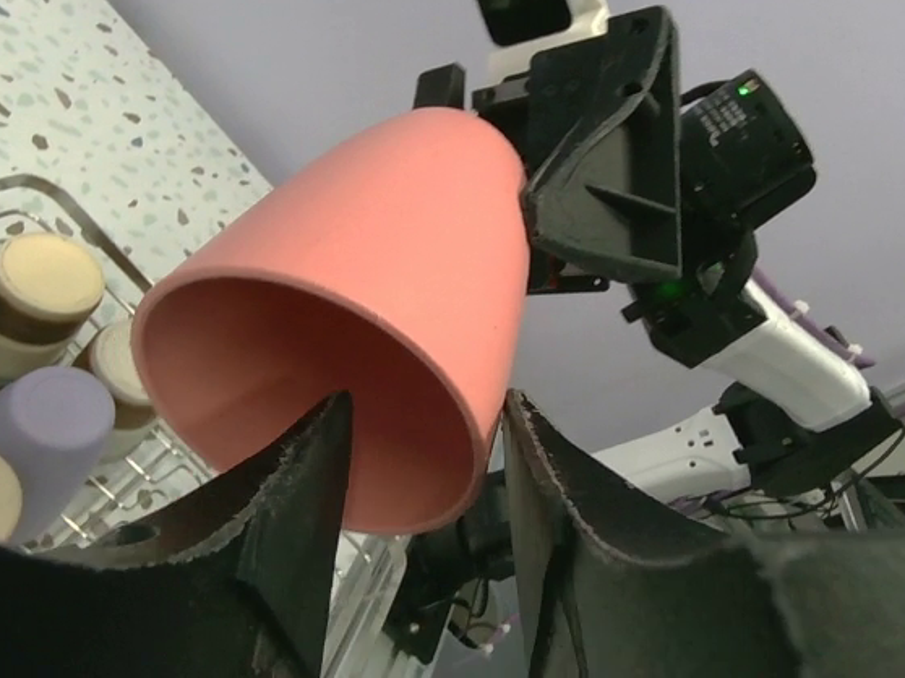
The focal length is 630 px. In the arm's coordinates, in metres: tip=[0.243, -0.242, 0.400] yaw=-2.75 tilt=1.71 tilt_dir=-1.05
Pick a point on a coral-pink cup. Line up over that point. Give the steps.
Coral-pink cup: pixel (372, 281)
Going straight down, the gripper lands at: (428, 398)
Error right in the picture: about -0.036 m
Error up in the picture: about -0.013 m (as if seen from straight overhead; perspective puts the point's pixel above the landing spot)
Picture right, in the arm's axes = (cos(yaw), sin(yaw)) = (cos(-2.75), sin(-2.75)) = (-0.924, -0.382)
Picture up, in the arm's axes = (-sin(yaw), cos(yaw)) = (0.382, -0.924)
Move = error right * picture right + error up * picture up = -0.036 * (-0.924, -0.382) + (-0.013) * (0.382, -0.924) = (0.028, 0.026) m
Target = tip + move = (0.243, -0.242) + (0.028, 0.026) = (0.271, -0.216) m
Length of the move = sqrt(0.028^2 + 0.026^2) = 0.038 m
Already lined up (within 0.02 m)? 0.038 >= 0.02, so no
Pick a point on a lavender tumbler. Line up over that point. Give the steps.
Lavender tumbler: pixel (47, 422)
Going straight down, the gripper lands at: (428, 398)
Error right in the picture: about -0.049 m
Error up in the picture: about 0.120 m (as if seen from straight overhead; perspective puts the point's pixel below the landing spot)
Picture right, in the arm's axes = (cos(yaw), sin(yaw)) = (cos(-2.75), sin(-2.75)) = (-0.924, -0.382)
Picture up, in the arm's axes = (-sin(yaw), cos(yaw)) = (0.382, -0.924)
Move = error right * picture right + error up * picture up = -0.049 * (-0.924, -0.382) + 0.120 * (0.382, -0.924) = (0.091, -0.092) m
Target = tip + move = (0.243, -0.242) + (0.091, -0.092) = (0.334, -0.334) m
Length of the move = sqrt(0.091^2 + (-0.092)^2) = 0.129 m
Already lined up (within 0.02 m)? 0.129 >= 0.02, so no
